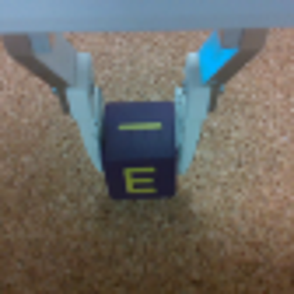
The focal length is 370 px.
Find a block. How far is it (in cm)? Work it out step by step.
Location: (138, 152)
Opposite edges: (103, 150), (173, 150)
Apparent size = 173 - 103 = 70 px
Real size ≈ 3.3 cm
Depth = focal length * real size / apparent size = 370 * 3.3 / 70 = 17.4 cm
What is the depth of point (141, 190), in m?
0.200
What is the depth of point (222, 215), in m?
0.209
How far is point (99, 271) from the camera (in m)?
0.193
